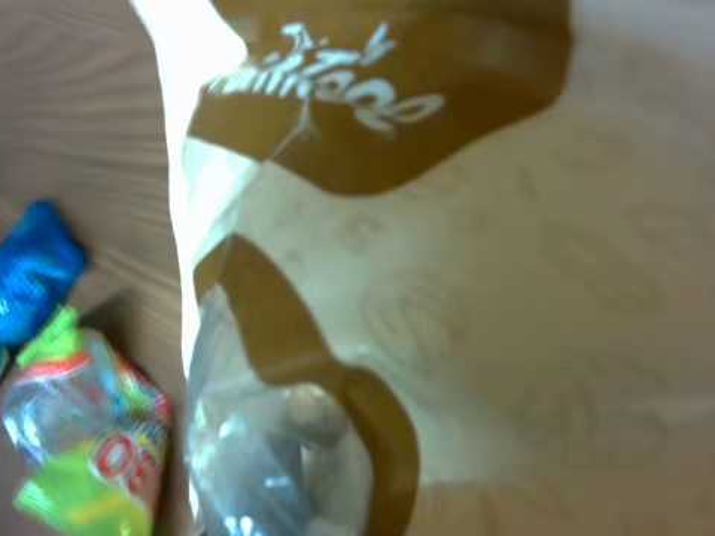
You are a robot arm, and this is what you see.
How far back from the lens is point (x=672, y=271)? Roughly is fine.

0.20 meters

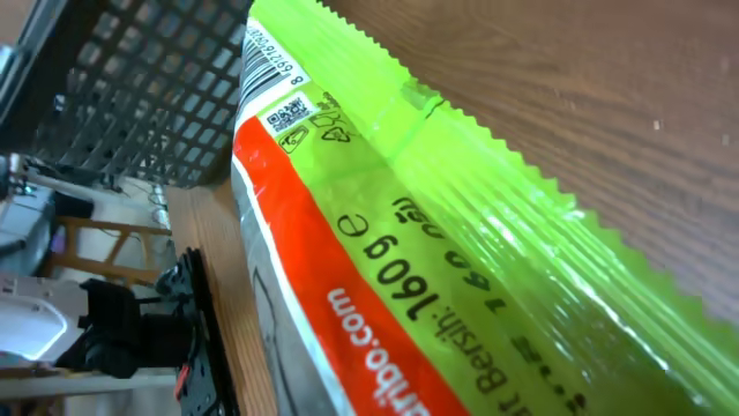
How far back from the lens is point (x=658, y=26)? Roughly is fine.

0.28 meters

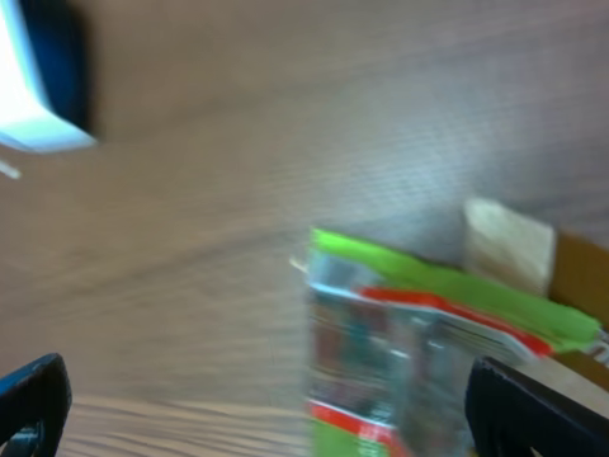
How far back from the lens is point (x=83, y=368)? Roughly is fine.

0.30 meters

